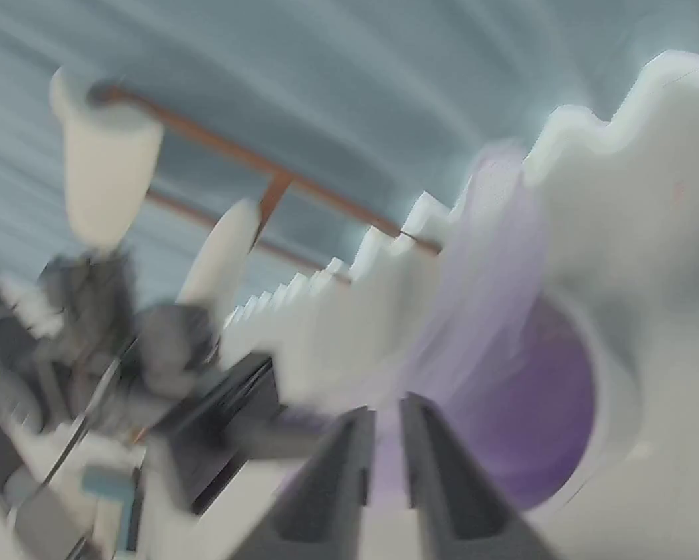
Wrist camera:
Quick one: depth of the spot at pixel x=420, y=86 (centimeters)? 51.6 cm
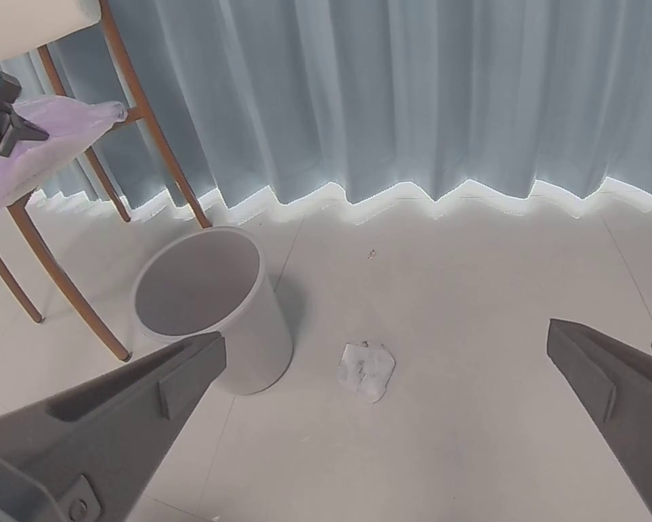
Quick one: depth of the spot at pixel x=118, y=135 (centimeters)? 96.5 cm
